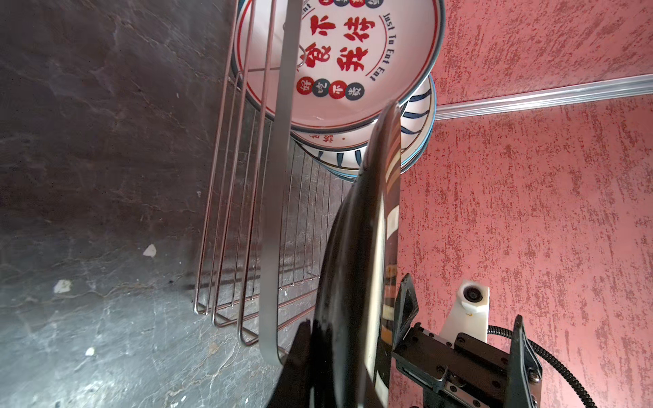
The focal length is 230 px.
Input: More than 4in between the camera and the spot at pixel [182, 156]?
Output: Yes
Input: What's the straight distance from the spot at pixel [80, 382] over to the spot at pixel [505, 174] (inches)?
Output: 35.2in
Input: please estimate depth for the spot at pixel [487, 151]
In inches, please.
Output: 28.0in
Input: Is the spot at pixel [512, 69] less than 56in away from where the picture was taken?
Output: Yes
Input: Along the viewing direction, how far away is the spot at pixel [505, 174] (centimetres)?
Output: 68.1cm
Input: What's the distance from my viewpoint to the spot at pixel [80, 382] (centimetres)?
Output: 14.0cm
